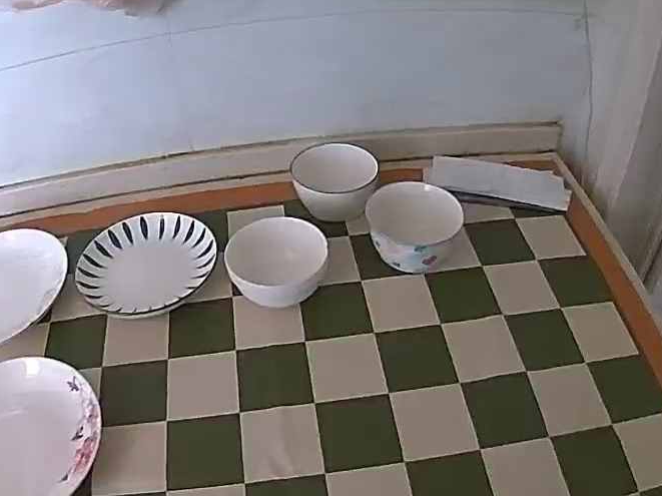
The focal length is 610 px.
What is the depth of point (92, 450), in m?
0.571
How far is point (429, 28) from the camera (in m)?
0.713
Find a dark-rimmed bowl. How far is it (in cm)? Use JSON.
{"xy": [336, 181], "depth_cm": 79.4}
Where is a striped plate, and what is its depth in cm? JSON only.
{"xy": [146, 264], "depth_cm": 76.6}
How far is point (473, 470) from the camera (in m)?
0.544
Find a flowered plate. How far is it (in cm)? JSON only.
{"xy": [13, 442], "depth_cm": 61.0}
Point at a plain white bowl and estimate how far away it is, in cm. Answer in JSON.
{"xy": [276, 261], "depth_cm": 72.5}
